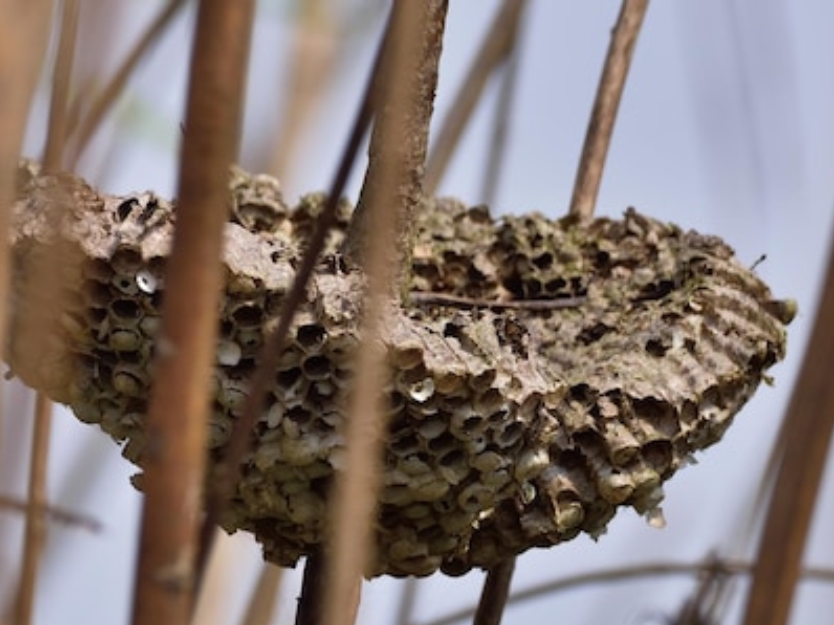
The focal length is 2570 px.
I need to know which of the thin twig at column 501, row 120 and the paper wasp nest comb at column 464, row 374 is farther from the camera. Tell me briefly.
The thin twig is the more distant one.

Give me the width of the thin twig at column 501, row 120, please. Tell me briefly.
4 mm wide.

